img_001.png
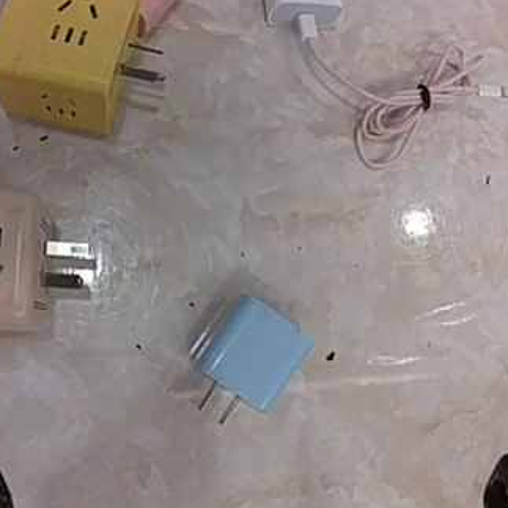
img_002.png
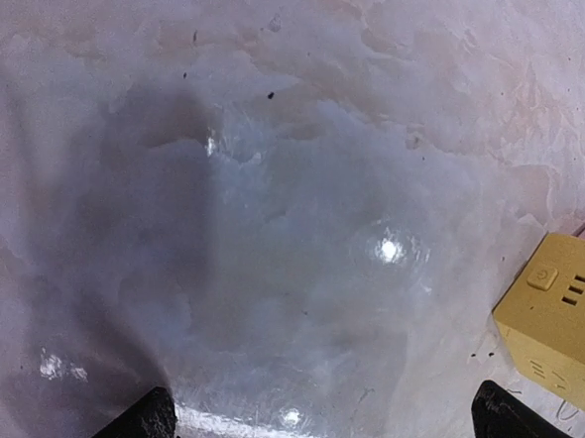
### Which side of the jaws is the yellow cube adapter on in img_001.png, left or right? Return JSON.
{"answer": "left"}

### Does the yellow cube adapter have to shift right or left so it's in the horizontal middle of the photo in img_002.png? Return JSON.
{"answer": "left"}

